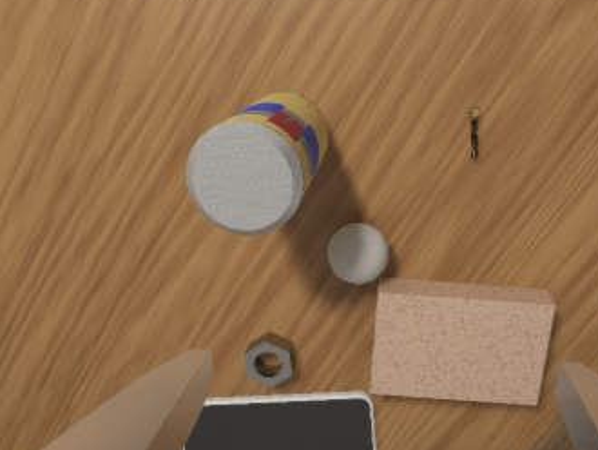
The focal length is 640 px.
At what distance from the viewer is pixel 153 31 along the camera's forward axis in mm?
413

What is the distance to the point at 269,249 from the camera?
445mm

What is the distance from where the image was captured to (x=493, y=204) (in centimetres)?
41.4

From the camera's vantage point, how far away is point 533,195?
408mm

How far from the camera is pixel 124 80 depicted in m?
0.424

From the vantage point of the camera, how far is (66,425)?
1.675 feet

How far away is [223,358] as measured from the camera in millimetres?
476

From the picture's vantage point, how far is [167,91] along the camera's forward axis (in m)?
0.423
